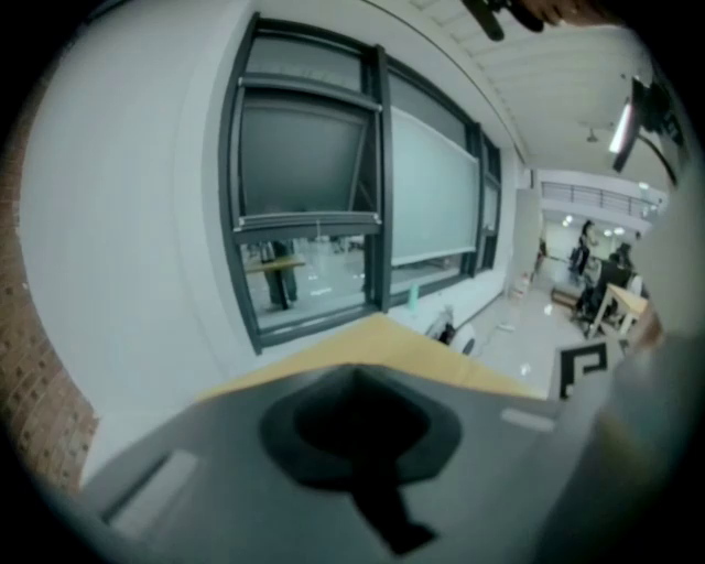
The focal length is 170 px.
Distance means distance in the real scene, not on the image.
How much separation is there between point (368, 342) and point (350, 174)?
113.2 cm

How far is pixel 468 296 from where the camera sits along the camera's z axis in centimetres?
157.8

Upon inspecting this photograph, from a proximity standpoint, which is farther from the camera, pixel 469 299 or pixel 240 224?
pixel 469 299

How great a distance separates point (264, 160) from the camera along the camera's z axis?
0.789m

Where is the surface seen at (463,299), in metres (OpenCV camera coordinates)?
(1.121, 0.179, 1.533)

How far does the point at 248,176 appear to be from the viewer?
30.78 inches

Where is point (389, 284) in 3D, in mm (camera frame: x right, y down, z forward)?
(253, 21, 1180)

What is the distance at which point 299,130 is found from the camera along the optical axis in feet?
2.615

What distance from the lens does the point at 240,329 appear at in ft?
2.148

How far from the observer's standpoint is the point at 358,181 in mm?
1080

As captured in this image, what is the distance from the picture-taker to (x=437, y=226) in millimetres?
1475

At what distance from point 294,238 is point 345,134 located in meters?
0.849

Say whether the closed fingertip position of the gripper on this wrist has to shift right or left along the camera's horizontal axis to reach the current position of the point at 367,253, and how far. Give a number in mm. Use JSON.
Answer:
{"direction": "right", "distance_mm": 89}

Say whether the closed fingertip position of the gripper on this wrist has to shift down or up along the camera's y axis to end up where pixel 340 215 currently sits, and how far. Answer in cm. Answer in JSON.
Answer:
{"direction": "up", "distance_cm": 42.5}

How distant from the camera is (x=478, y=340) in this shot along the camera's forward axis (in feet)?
4.475

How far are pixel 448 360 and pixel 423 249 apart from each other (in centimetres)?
124.9

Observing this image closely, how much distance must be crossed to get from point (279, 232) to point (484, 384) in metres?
0.939

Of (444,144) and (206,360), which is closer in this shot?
(206,360)

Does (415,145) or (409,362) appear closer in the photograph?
(409,362)

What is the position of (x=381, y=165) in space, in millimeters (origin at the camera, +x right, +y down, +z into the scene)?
(172, -729, 913)

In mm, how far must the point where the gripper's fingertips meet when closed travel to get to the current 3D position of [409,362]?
329

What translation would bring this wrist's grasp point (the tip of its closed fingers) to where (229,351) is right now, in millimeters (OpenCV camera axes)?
(-480, 213, 407)

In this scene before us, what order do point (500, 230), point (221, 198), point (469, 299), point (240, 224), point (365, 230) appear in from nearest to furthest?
point (221, 198) → point (240, 224) → point (365, 230) → point (469, 299) → point (500, 230)

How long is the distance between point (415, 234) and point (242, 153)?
136.6 centimetres

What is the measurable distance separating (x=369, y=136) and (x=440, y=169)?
852 millimetres

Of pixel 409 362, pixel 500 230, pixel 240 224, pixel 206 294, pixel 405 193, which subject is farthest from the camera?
pixel 500 230

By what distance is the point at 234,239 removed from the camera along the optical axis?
2.135 feet
